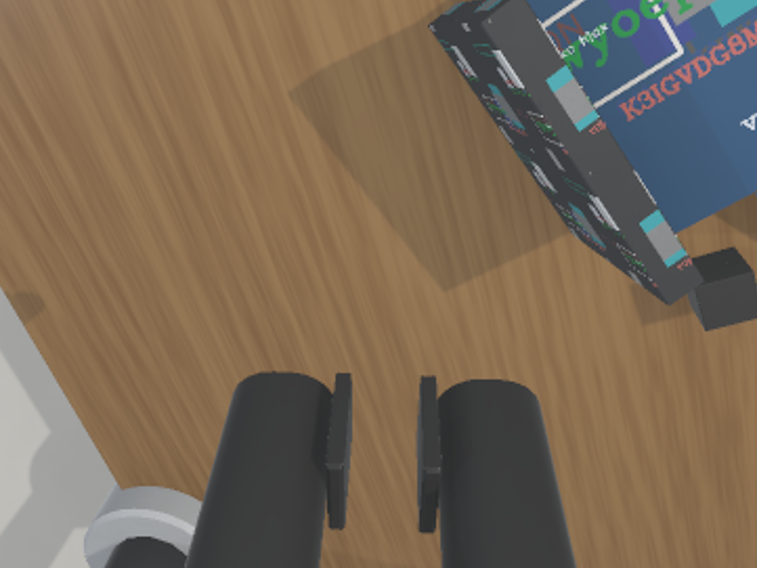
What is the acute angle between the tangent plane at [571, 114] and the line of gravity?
74°

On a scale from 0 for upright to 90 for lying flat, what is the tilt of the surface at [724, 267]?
1°

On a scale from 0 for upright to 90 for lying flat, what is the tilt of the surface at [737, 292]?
90°

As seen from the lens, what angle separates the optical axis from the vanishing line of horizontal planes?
59°

